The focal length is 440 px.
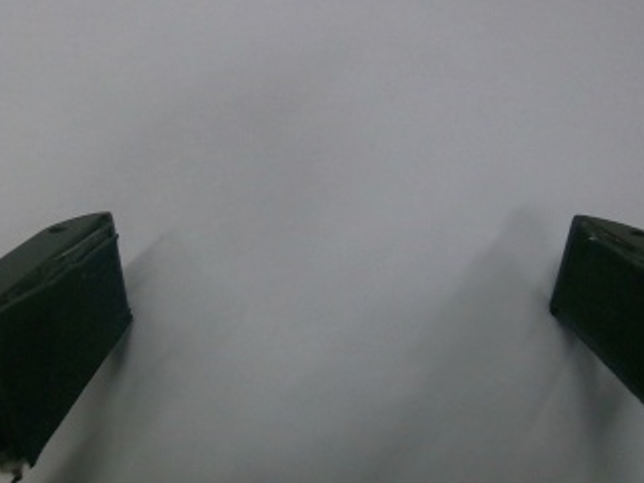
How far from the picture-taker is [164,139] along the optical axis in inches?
4.63

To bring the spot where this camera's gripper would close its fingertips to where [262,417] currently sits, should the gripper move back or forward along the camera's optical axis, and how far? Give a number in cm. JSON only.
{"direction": "back", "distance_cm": 2.0}

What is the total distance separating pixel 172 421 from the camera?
0.295 ft

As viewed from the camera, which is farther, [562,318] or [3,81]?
[3,81]

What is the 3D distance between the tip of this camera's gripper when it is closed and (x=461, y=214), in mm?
31

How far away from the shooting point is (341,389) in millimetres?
95

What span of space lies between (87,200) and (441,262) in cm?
9.1

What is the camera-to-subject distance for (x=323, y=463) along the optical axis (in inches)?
3.50

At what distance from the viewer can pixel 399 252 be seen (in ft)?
0.36

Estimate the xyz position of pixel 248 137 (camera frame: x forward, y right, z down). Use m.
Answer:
(0.119, -0.020, -0.028)

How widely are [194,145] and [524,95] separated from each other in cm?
9.7

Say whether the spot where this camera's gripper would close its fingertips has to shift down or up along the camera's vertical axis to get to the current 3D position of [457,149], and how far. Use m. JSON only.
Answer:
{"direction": "up", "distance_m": 0.027}

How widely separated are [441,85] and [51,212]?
11.3 cm

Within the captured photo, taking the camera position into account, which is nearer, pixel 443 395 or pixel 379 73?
pixel 443 395

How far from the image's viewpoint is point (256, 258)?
106 millimetres

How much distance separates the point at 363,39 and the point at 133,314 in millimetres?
104

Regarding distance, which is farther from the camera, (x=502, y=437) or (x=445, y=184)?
(x=445, y=184)

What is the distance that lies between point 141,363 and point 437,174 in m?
0.09

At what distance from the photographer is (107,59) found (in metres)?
0.13

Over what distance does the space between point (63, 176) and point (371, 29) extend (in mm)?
100

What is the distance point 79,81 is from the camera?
4.86 inches

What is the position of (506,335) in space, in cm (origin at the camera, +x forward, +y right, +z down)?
(10.3, 4.3, 2.2)

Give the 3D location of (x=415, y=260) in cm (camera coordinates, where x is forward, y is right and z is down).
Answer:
(10.9, 2.3, 0.5)

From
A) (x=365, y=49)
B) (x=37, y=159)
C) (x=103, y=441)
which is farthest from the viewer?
(x=365, y=49)

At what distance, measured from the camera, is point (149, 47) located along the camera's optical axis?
0.13 metres

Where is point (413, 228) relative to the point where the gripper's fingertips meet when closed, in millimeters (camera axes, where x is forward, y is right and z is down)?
(0, 16, -5)

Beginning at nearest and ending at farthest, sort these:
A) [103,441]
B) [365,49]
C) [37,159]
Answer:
1. [103,441]
2. [37,159]
3. [365,49]
